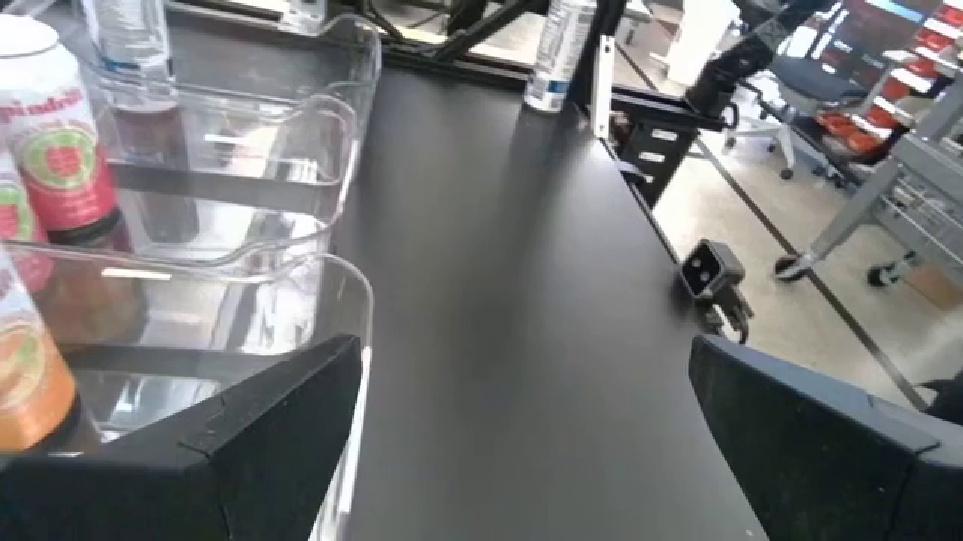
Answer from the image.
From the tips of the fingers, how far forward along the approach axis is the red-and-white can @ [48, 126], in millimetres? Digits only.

197

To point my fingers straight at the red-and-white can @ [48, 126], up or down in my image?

up

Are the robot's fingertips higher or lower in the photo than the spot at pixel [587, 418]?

higher

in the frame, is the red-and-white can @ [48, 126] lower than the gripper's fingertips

no

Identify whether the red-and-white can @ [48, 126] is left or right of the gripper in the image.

left

